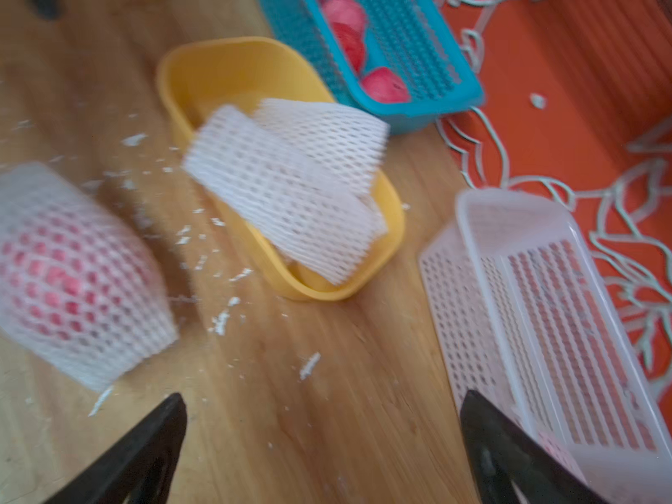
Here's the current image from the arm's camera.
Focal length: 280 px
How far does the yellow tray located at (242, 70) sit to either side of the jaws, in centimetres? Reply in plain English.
The TCP must translate sideways to align with the yellow tray, by 9.1 centimeters to the left.
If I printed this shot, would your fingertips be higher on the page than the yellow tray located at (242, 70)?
No.
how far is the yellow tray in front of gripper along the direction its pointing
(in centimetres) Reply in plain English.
To be level with the yellow tray, the gripper must still advance 28.6 centimeters.
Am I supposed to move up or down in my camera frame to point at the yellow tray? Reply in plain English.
Per the wrist feed, pointing the jaws at the yellow tray needs a move up.
